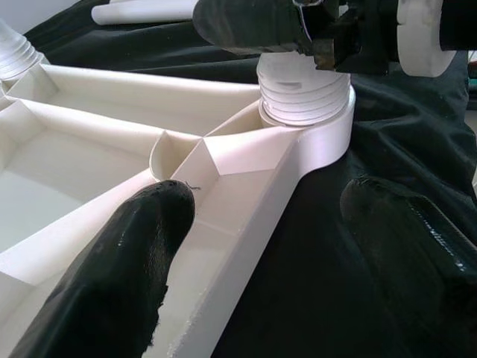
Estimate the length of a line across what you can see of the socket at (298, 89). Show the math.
Real span ≈ 5.5 cm
Opposite edges: (260, 89), (350, 89)
Span in pixels = 350 - 260 = 90 px
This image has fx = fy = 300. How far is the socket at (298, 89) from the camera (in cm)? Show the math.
Depth = focal length × real span / span in pixels = 300 × 5.5 / 90 = 18.3 cm
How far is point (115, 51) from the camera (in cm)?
41.5
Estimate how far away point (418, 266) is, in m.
0.07
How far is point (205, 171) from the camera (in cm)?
20.6
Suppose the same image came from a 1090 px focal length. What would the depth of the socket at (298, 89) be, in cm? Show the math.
Depth = focal length × real span / span in pixels = 1090 × 5.5 / 90 = 66.6 cm
